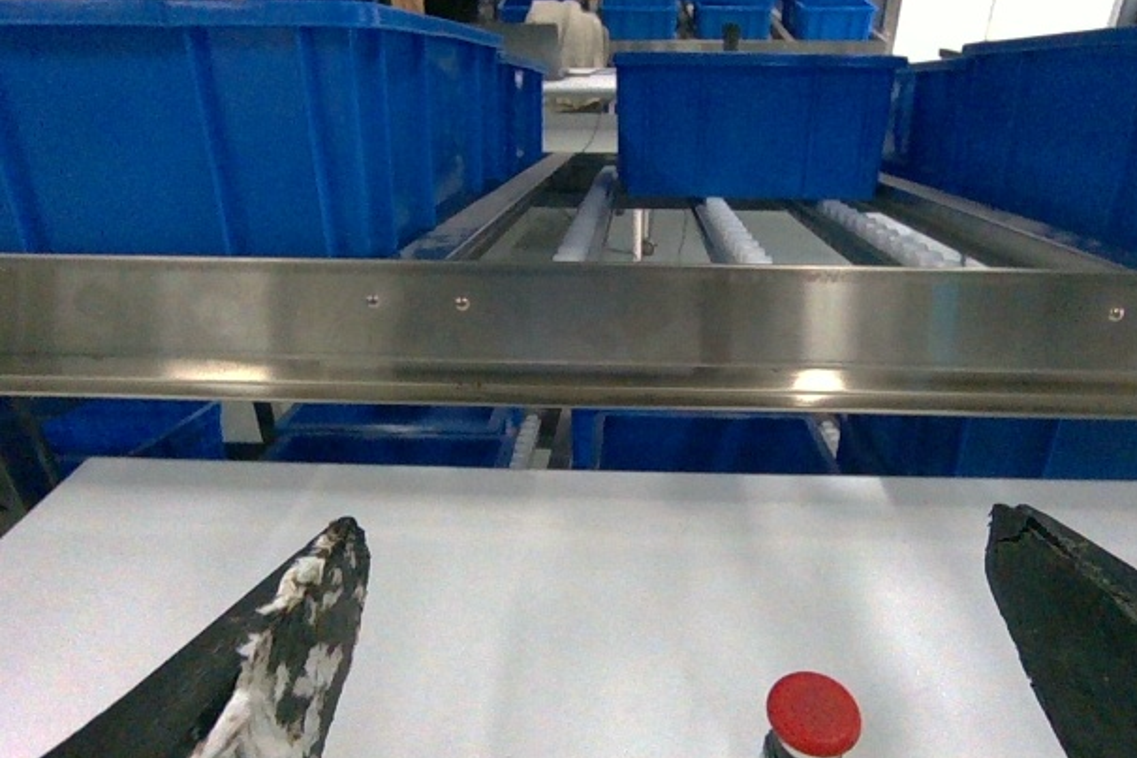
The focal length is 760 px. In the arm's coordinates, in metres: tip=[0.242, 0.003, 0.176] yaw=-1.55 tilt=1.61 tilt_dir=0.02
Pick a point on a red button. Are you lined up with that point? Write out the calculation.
Red button: pixel (814, 728)
Going straight down, the gripper lands: below the picture
Error right in the picture ~ 0.070 m
Error up in the picture ~ 0.119 m
Picture right, in the arm's axes = (cos(yaw), sin(yaw)) = (cos(-1.55), sin(-1.55)) = (0.021, -1.000)
Picture up, in the arm's axes = (-sin(yaw), cos(yaw)) = (1.000, 0.021)
Move = error right * picture right + error up * picture up = 0.070 * (0.021, -1.000) + 0.119 * (1.000, 0.021) = (0.120, -0.068) m
Goal = tip + move = (0.242, 0.003) + (0.120, -0.068) = (0.362, -0.065) m
Distance to move = sqrt(0.120**2 + (-0.068)**2) = 0.138 m
Lined up (within 0.02 m)? 0.138 >= 0.02, so no
